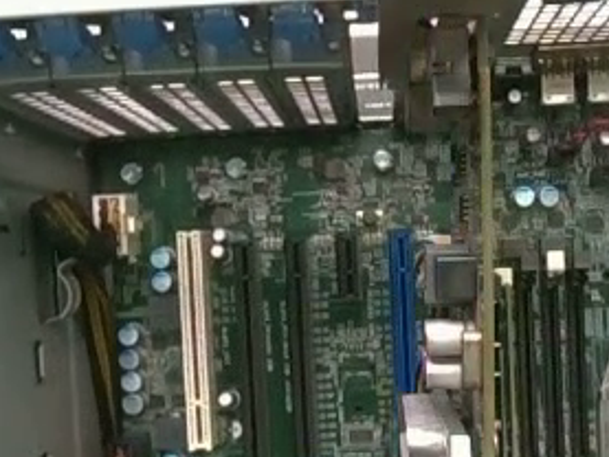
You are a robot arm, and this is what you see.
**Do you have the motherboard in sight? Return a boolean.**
true

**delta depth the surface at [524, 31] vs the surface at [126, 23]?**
Depth difference is 58 mm.

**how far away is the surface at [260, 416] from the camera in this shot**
Looks like 343 mm.

